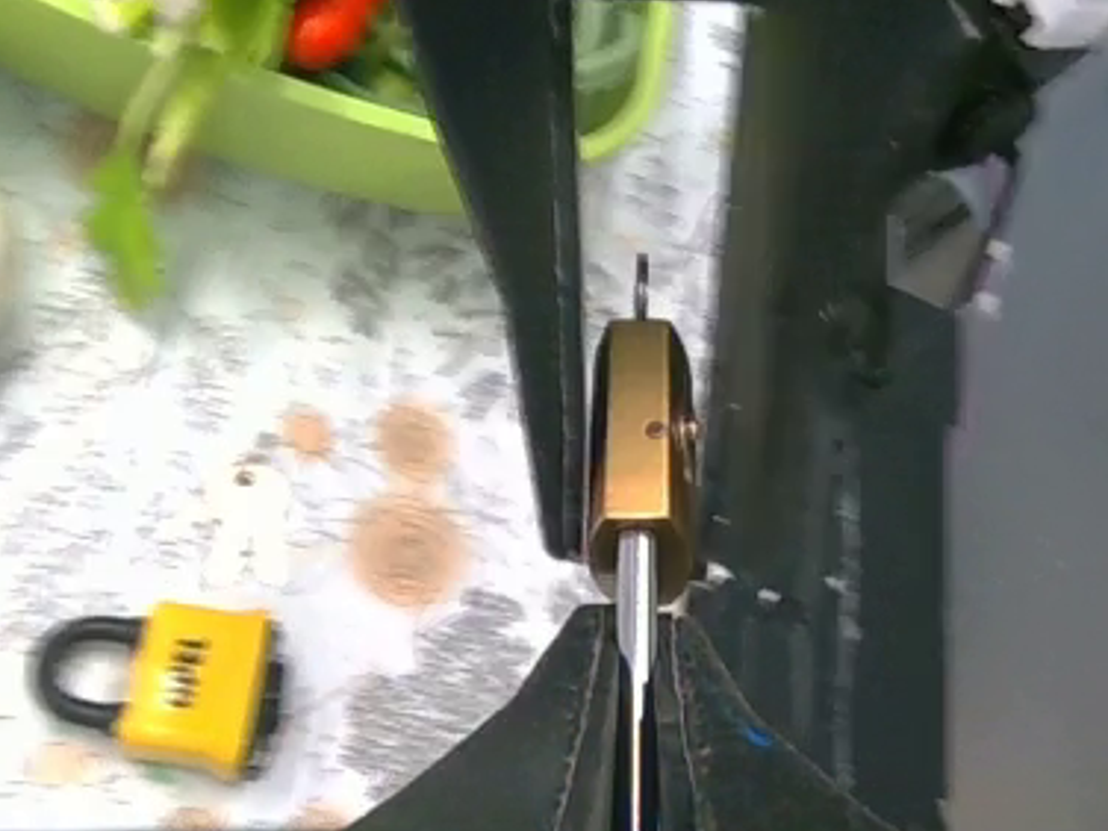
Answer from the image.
[request] Could you tell me the width of the small brass padlock near column 204, row 705?
[reply] 4.5 cm
[request] Looking at this picture, how long is the small brass padlock near column 204, row 705?
[reply] 6.8 cm
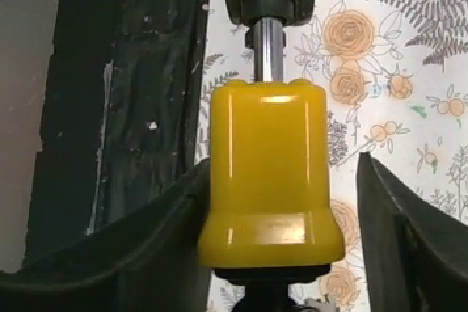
[request] Could you tell me the width of the yellow padlock near column 272, row 220?
[reply] 2.2 cm
[request] Looking at this picture, how long is the yellow padlock near column 272, row 220?
[reply] 3.4 cm
